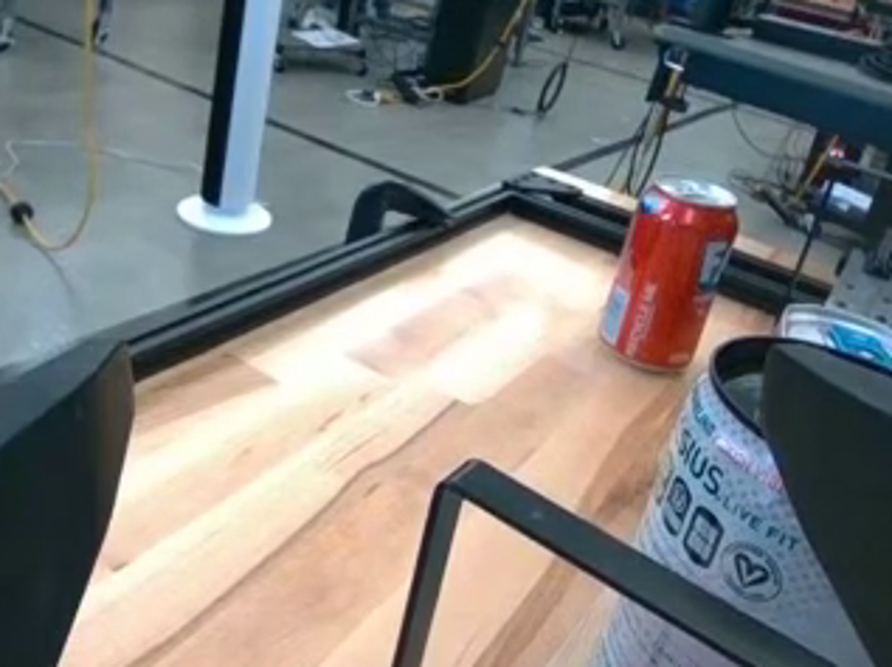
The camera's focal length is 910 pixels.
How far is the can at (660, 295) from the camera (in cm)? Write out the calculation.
Actual size ≈ 13.0 cm
Edges: (638, 365), (699, 181)
Size in the image = √((699 − 638)² + (365 − 181)²) = 194 px
Distance = focal length × actual size / size in the image = 910 × 13.0 / 194 = 61.0 cm
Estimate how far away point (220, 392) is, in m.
0.497
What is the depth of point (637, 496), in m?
0.474
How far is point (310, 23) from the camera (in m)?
4.395
